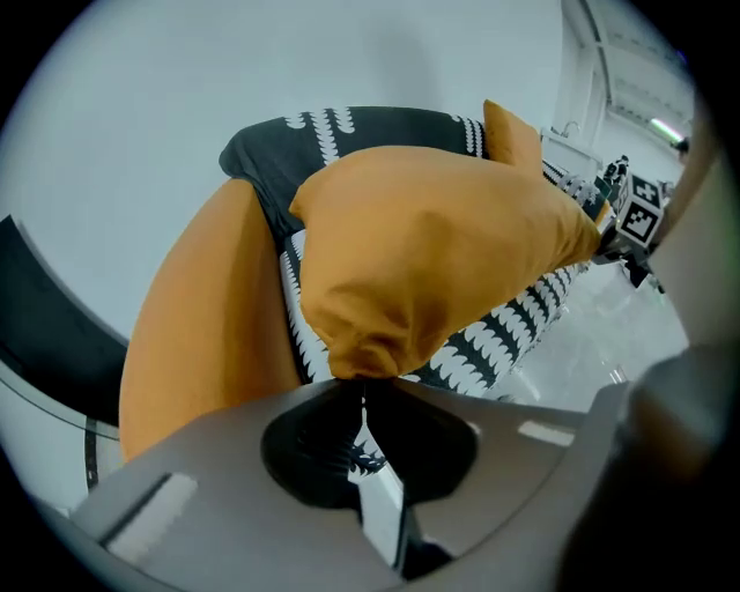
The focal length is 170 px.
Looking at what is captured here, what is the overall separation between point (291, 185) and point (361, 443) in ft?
1.77

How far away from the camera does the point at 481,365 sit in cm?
20.7

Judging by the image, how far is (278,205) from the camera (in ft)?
1.28

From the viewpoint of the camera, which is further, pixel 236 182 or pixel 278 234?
pixel 278 234

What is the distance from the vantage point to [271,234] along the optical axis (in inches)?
16.03

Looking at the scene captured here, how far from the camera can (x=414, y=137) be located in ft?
1.44

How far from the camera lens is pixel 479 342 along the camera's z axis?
22.0 centimetres

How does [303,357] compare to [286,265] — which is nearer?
[303,357]

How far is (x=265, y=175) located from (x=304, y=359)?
0.43 m

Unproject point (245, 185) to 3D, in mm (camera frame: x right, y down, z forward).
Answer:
(-274, -245, 302)

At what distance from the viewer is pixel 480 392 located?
7.72 inches

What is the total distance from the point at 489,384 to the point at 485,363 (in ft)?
0.11

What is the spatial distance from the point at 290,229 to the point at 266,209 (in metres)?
0.08

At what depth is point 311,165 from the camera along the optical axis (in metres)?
0.38

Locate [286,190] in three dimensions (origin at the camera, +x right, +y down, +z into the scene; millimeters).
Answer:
(-212, -270, 383)

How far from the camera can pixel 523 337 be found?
23.1 cm

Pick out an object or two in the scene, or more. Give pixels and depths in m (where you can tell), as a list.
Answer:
- large plump orange fabric cushion (428, 254)
- black-and-white patterned fabric sofa (509, 330): 0.232 m
